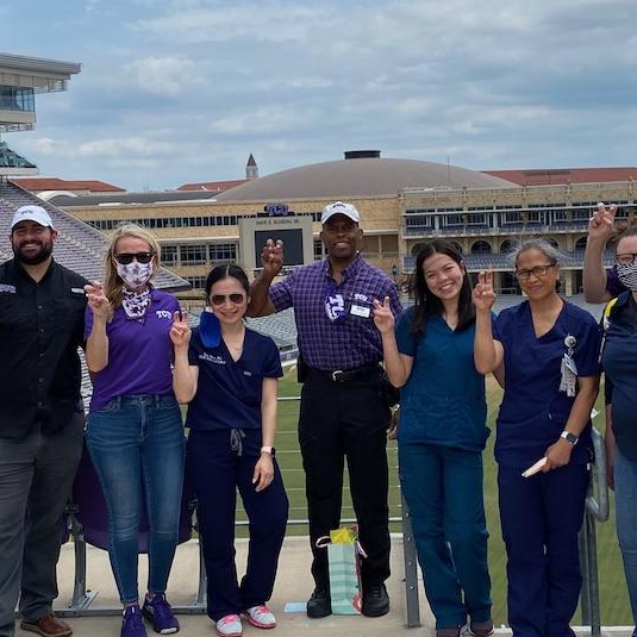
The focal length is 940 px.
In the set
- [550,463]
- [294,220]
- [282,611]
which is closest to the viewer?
[550,463]

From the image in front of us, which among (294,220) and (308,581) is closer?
(308,581)

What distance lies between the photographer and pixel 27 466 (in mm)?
4209

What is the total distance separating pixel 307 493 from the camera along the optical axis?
4.52 meters

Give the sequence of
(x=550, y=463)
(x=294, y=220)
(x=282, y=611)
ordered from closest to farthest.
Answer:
(x=550, y=463) < (x=282, y=611) < (x=294, y=220)

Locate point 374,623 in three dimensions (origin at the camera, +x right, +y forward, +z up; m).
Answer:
(0.26, 4.34, -1.41)

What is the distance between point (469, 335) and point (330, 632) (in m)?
1.48

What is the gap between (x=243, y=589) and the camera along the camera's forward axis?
14.5 feet

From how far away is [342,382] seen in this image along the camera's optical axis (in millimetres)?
4329

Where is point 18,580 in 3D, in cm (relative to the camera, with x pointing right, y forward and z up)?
(-134, 423, -117)

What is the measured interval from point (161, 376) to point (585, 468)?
73.7 inches

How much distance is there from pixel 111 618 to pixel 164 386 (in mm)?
1242

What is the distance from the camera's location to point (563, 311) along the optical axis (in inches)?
155

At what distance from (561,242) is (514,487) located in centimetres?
5389

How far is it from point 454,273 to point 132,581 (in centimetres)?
200

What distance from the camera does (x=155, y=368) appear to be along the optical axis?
4208 millimetres

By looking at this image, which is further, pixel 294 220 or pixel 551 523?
pixel 294 220

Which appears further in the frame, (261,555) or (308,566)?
(308,566)

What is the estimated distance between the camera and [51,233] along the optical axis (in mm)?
4280

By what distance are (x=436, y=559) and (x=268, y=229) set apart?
36.3 metres

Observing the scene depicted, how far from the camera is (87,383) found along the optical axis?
17.6 m

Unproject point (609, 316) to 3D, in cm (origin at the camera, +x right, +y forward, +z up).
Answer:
(116, 374, 1)

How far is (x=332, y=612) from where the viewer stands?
4.46m
